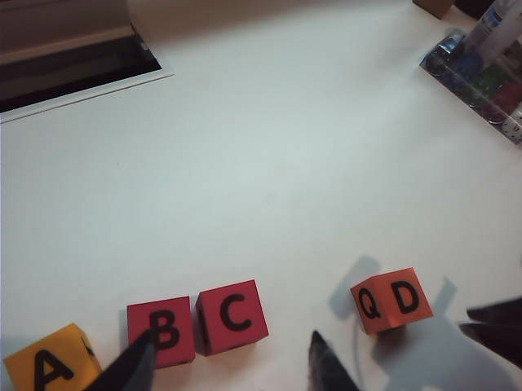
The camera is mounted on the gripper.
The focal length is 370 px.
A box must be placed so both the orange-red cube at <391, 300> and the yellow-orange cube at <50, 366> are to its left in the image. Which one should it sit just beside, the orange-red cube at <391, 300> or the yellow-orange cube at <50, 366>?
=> The orange-red cube
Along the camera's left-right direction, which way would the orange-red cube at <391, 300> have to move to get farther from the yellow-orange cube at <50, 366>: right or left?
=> Right
